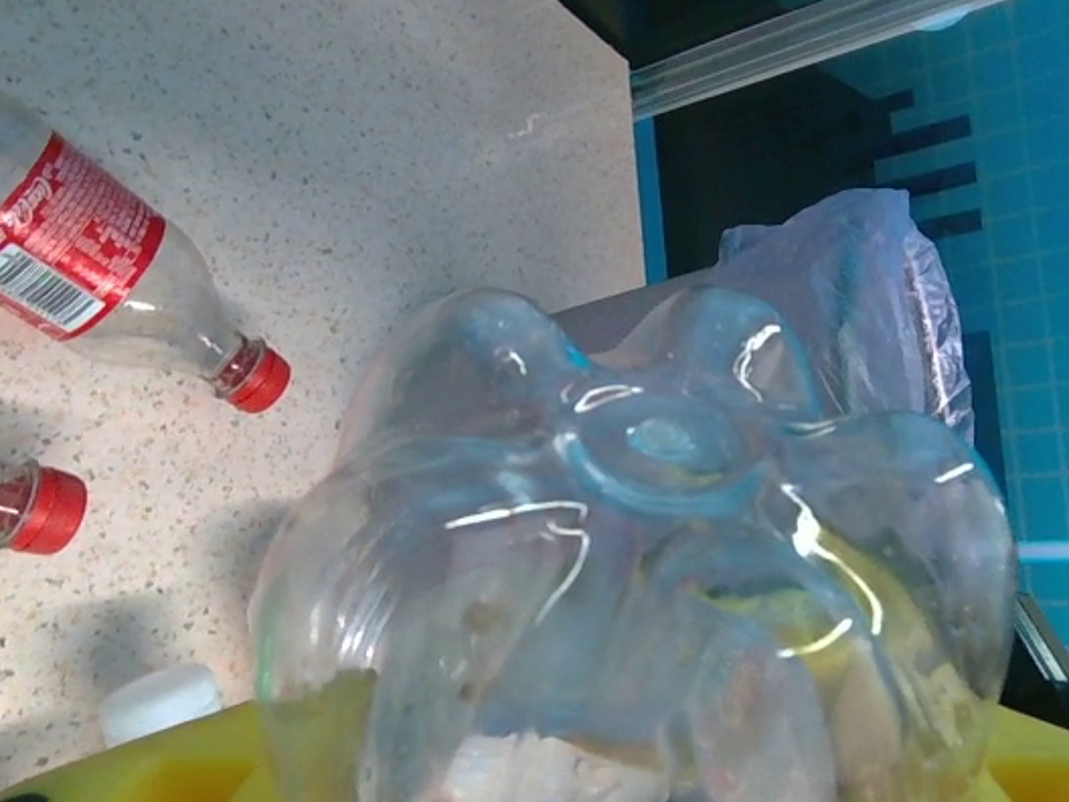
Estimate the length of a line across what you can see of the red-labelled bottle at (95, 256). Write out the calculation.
True span ≈ 5.7 cm
Endpoints: (41, 326), (141, 199)
Apparent span = √((141 - 41)² + (326 - 199)²) = 162 px
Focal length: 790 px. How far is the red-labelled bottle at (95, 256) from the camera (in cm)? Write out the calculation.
Depth = focal length · true span / apparent span = 790 · 5.7 / 162 = 27.8 cm
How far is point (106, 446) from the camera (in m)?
0.33
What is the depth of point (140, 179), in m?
0.35
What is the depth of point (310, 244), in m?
0.43
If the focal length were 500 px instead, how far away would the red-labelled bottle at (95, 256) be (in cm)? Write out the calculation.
Depth = focal length · true span / apparent span = 500 · 5.7 / 162 = 17.6 cm
